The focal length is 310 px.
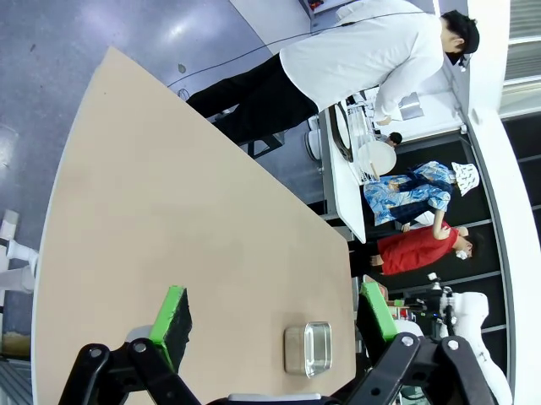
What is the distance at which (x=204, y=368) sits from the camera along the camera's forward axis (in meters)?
0.41

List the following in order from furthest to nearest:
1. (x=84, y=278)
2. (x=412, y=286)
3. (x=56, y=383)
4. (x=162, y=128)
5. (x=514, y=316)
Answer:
(x=412, y=286)
(x=514, y=316)
(x=162, y=128)
(x=84, y=278)
(x=56, y=383)

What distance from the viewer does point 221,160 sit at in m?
0.56

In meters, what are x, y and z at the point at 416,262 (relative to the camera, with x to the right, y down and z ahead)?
(1.094, 0.416, 2.097)

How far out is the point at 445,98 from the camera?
4455mm

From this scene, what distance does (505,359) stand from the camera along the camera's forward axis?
295.5 cm

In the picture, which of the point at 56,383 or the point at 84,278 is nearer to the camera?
the point at 56,383

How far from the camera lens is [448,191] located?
6.117 ft

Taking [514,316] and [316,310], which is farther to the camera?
[514,316]

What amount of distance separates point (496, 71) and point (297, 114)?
3.72m

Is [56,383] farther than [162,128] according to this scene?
No

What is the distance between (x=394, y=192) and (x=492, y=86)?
10.139 feet

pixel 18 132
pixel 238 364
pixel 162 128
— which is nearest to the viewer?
pixel 162 128

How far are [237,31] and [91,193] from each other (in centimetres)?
288.2

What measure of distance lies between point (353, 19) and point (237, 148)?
795 mm

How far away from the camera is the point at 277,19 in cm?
293.4

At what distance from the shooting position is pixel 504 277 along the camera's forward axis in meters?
3.35

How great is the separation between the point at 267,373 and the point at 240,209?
33.1 cm

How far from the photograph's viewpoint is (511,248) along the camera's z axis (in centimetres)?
324.8

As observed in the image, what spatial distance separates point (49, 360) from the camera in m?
0.21

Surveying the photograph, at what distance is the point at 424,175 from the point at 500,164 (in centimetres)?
293.0

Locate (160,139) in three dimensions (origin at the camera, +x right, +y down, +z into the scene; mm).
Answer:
(-162, -100, 426)

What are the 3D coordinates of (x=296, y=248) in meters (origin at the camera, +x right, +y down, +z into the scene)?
(0.068, 0.108, 0.794)
